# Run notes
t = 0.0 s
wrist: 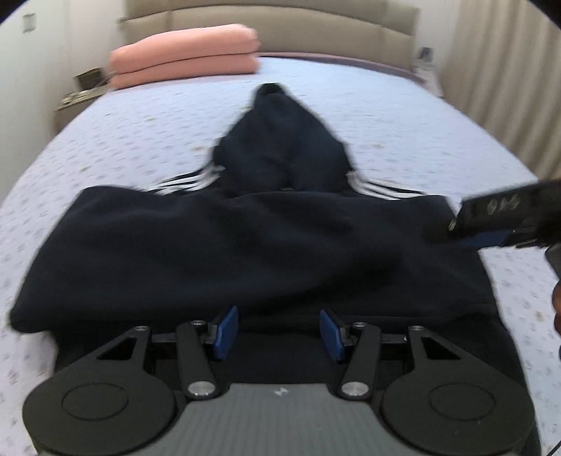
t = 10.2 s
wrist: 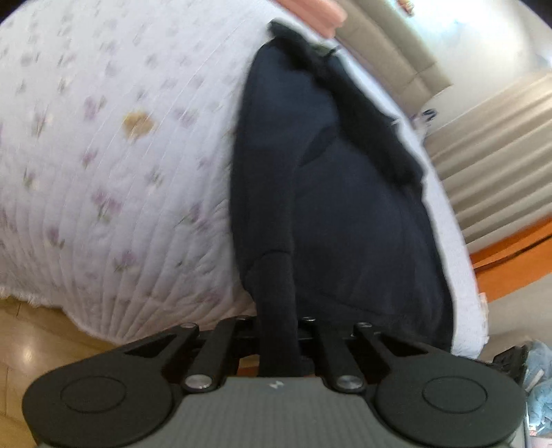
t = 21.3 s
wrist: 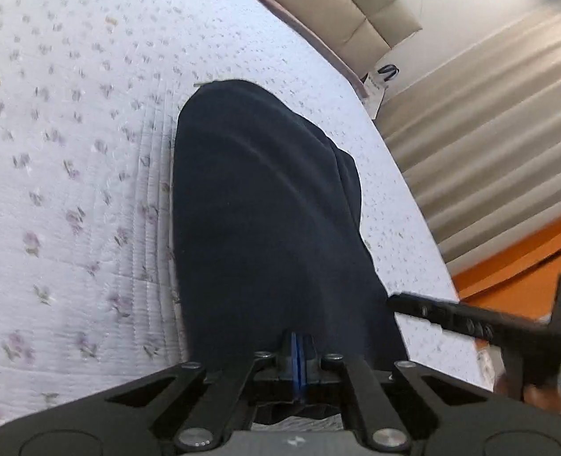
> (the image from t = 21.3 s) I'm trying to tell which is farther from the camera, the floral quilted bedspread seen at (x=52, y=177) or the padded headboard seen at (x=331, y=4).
The padded headboard.
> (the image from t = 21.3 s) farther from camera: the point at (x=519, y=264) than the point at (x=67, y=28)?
Yes.
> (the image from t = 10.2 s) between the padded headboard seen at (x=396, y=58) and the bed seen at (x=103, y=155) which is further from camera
The padded headboard.
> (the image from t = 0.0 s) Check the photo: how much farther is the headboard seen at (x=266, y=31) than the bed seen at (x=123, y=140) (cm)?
66.5 cm.
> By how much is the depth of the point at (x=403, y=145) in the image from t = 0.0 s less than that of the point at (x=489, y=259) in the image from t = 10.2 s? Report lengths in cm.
86.1 cm.
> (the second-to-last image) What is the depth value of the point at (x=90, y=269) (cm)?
12.4 cm.
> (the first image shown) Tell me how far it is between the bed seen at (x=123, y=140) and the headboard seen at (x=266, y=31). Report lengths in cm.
120.9 cm.
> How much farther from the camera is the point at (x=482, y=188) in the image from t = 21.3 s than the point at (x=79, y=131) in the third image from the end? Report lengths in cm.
112.4 cm.
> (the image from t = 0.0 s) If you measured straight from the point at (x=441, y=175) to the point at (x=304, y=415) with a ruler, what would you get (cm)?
50.2 cm.
